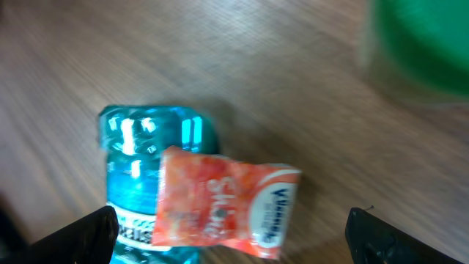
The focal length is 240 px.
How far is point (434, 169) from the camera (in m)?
0.120
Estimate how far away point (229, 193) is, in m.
0.119
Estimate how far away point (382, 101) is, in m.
0.127
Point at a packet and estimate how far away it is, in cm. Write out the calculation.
Location: (225, 197)
Endpoints: (158, 195), (289, 216)
Apparent size = sqrt((289 - 158)**2 + (216 - 195)**2) = 133 px
True size ~ 6.7 cm
Depth = focal length * true size / apparent size = 240 * 6.7 / 133 = 12.1 cm
